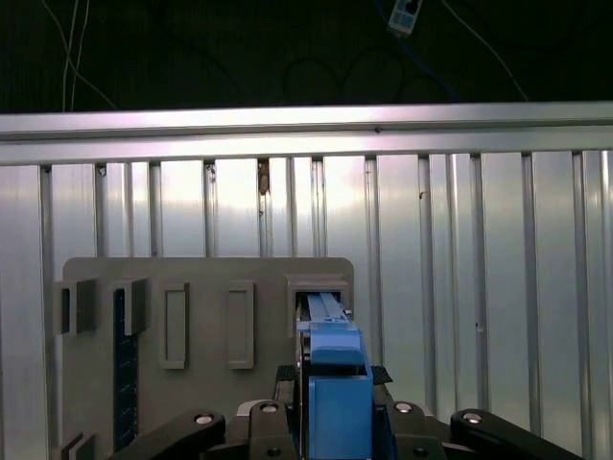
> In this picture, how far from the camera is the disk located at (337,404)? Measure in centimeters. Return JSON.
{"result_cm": 12.4}
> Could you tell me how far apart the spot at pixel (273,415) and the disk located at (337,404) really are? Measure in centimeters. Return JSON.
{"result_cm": 2.4}
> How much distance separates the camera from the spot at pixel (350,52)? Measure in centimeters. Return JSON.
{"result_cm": 113.0}
